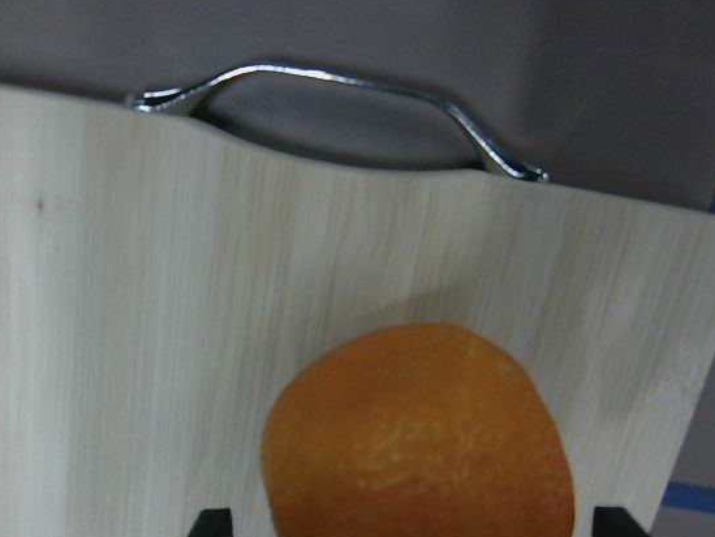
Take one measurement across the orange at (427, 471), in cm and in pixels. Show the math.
Real size ≈ 6.9 cm
Endpoints: (262, 471), (571, 471)
Apparent size = 571 - 262 = 309 px
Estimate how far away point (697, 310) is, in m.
0.174
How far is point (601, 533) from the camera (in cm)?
14.1
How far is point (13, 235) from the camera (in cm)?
17.3
